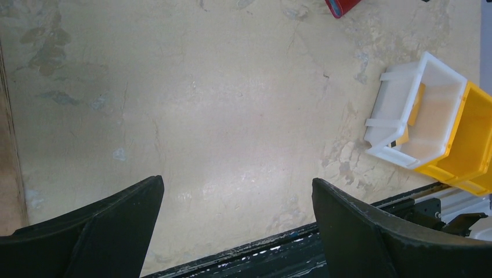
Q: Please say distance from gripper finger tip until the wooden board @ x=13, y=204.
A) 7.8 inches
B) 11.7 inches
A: B
